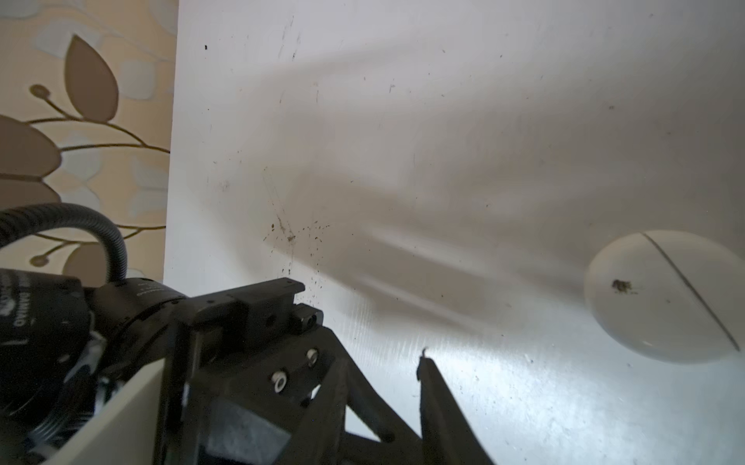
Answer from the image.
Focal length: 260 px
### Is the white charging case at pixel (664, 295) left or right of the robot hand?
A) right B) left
A

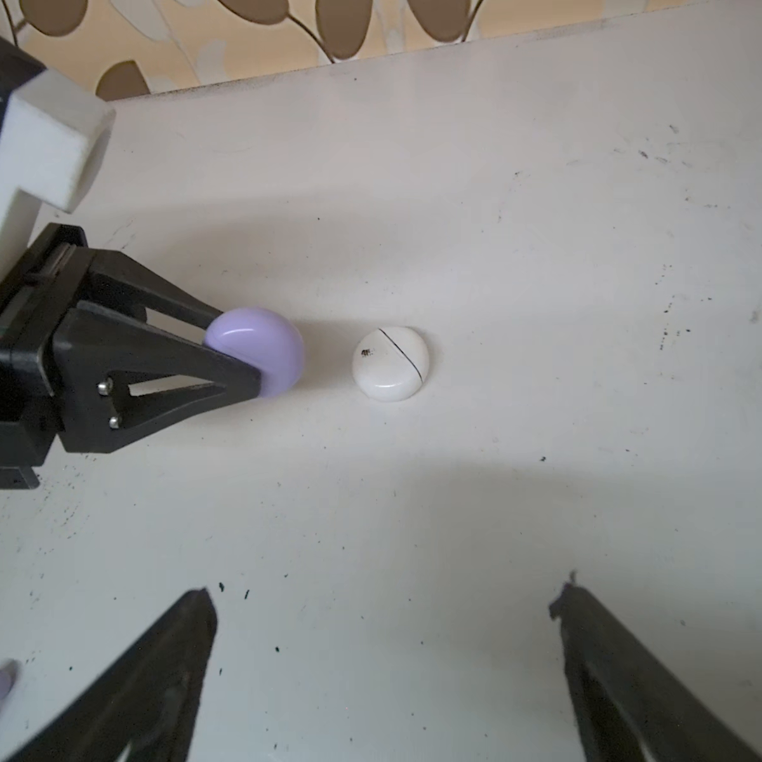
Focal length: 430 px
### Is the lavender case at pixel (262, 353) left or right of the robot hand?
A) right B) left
B

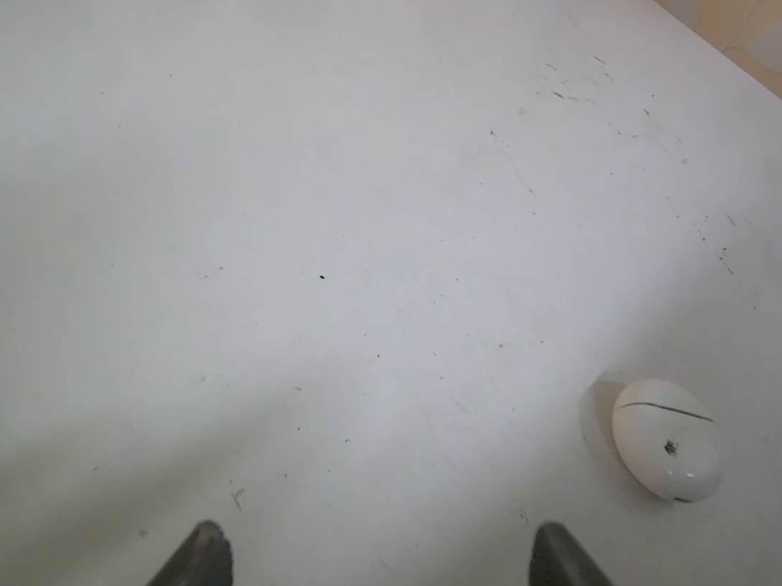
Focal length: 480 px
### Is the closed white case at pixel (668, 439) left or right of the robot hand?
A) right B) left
A

